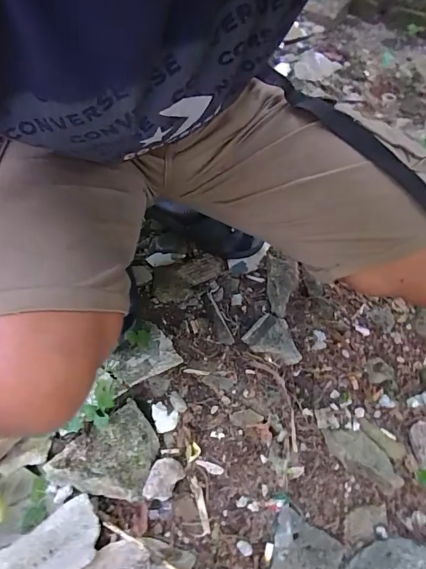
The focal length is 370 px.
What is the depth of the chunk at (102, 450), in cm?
51.5
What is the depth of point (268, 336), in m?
0.599
